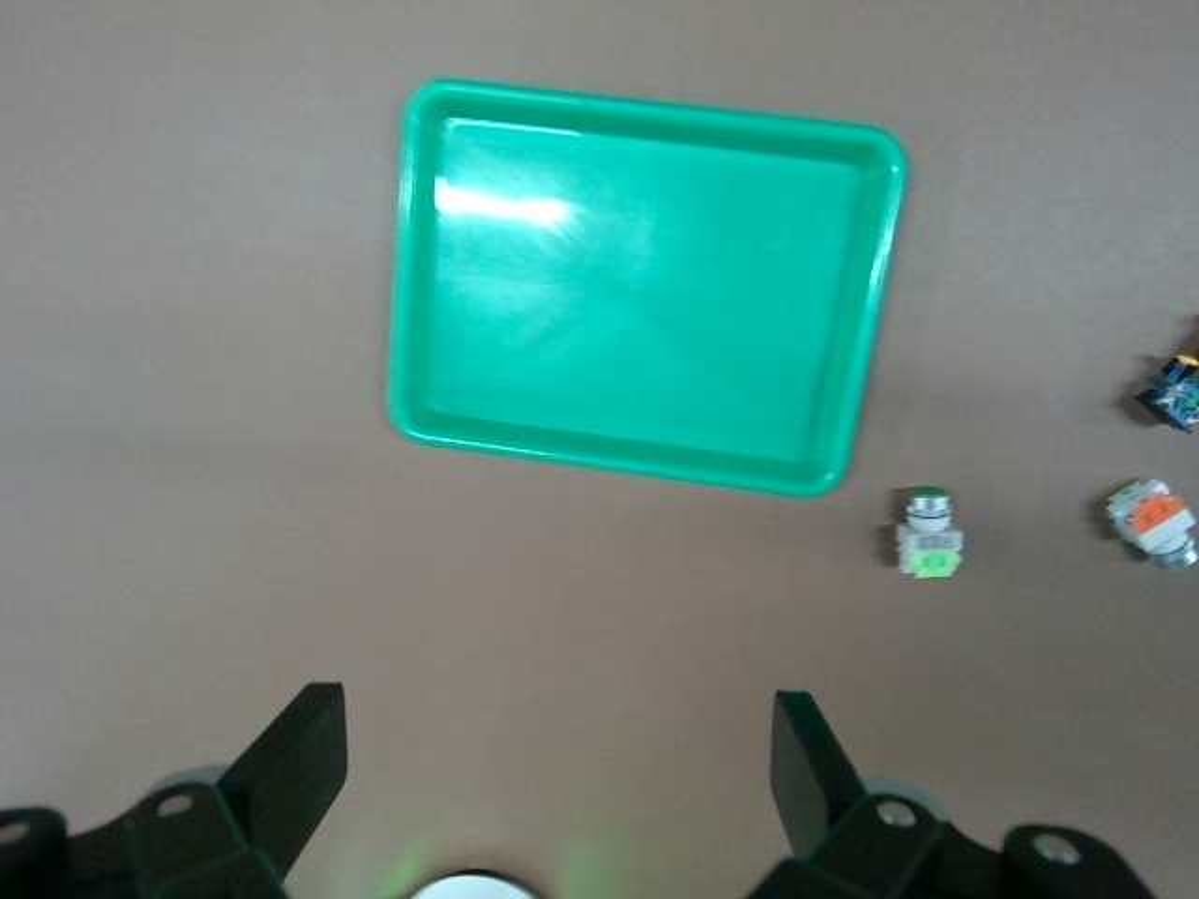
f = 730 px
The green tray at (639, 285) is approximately 33.7 cm in width.
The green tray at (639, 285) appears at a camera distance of 52.5 cm.
